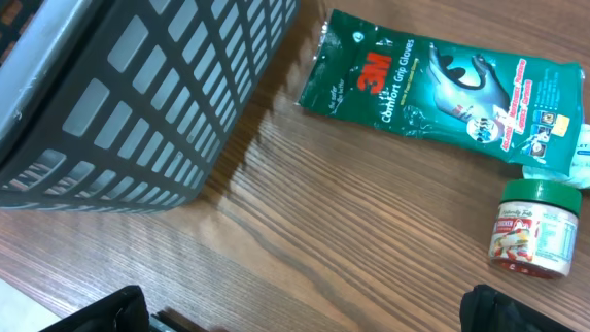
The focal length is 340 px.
(1) closest to cam between the grey slatted basket and the small jar?
Solution: The grey slatted basket
(2) How big is the green packet along its longest side?
Solution: 29.5 cm
